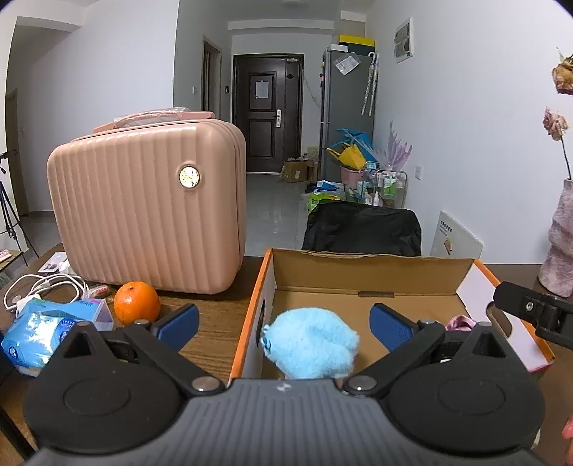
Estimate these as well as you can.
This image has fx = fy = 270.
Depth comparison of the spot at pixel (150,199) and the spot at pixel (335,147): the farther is the spot at pixel (335,147).
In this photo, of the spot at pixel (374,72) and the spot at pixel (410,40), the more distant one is the spot at pixel (374,72).
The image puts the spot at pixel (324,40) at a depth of 3.5 metres.
